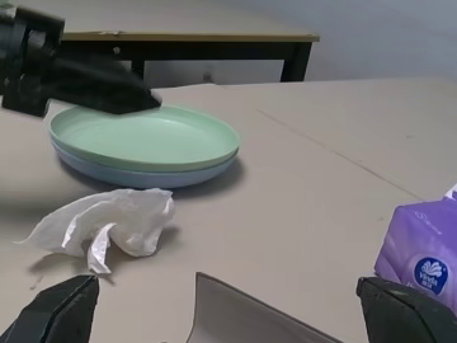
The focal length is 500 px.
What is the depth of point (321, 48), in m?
1.79
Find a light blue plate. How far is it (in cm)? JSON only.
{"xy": [125, 178], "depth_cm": 44.0}
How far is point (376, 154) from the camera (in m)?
0.62
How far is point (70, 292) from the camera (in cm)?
10.8
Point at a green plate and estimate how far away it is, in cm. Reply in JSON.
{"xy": [173, 140], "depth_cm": 54.3}
